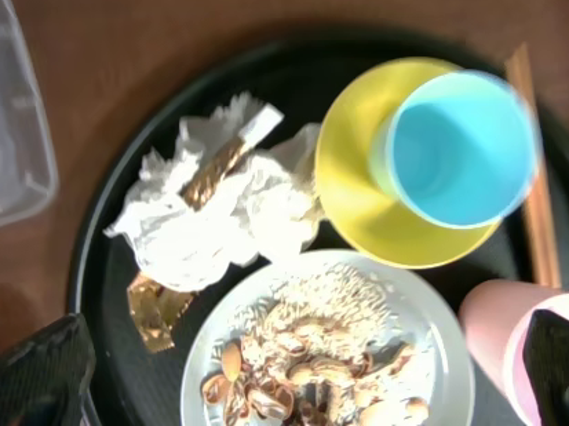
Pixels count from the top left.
**Question:** Should the operator aim the camera further right or left to frame the grey-white plate at <426, 327> in the middle?
**Answer:** right

**Question:** If arms enter from the left and right edges of the photo and the nearer arm always does the grasp, should the right arm take the grey-white plate at <426, 327>?
**Answer:** yes

